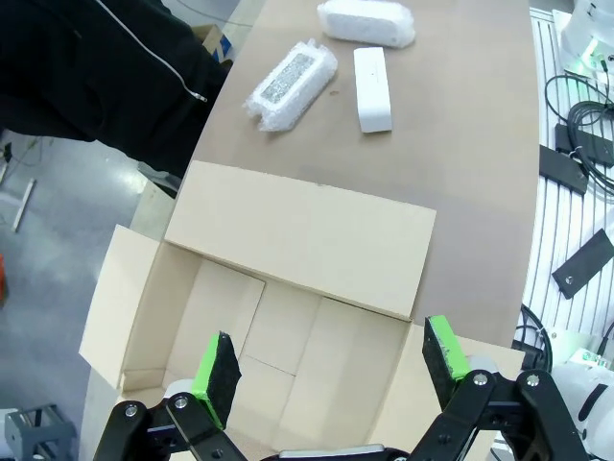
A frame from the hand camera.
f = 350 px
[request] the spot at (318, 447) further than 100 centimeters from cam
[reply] Nope.
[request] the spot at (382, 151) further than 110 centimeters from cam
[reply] Nope.
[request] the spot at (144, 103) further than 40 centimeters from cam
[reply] Yep.
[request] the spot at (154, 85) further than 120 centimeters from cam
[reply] Nope.
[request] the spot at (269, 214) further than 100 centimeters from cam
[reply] Nope.
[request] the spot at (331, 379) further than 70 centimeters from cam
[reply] Nope.
